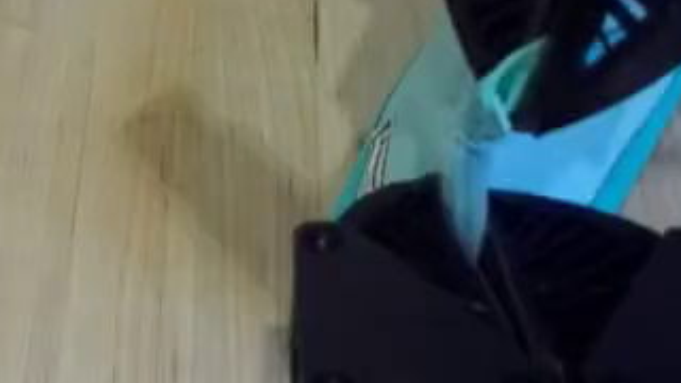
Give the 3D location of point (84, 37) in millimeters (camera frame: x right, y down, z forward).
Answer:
(-108, -65, 316)

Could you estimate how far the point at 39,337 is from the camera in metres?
0.270

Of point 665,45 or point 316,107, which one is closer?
point 665,45

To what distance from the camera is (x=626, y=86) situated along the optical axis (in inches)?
6.32

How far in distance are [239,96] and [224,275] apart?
0.074 m

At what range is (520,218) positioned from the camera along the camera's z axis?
16.1 centimetres

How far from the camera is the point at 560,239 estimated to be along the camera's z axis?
6.04 inches

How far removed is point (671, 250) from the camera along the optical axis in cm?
14.0

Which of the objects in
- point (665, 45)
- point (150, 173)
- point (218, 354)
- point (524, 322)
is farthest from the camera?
point (150, 173)

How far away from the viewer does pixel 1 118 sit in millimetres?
301

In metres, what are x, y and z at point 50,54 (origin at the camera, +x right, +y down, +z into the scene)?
(-0.121, -0.057, 0.313)

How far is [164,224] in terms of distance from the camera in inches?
11.29

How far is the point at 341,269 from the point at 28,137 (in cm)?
20.9

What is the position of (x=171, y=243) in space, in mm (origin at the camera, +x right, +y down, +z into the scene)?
(-63, 19, 284)

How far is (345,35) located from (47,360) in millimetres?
170

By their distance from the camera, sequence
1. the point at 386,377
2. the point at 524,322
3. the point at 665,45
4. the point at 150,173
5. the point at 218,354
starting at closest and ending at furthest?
the point at 386,377 → the point at 524,322 → the point at 665,45 → the point at 218,354 → the point at 150,173

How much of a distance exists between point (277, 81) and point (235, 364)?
112mm

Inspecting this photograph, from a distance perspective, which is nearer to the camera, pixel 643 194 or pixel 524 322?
pixel 524 322

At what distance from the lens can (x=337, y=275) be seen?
131mm

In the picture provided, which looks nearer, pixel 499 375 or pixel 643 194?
pixel 499 375

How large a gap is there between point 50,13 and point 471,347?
26.7 centimetres

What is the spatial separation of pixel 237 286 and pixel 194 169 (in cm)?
4.9

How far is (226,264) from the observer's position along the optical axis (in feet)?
0.926
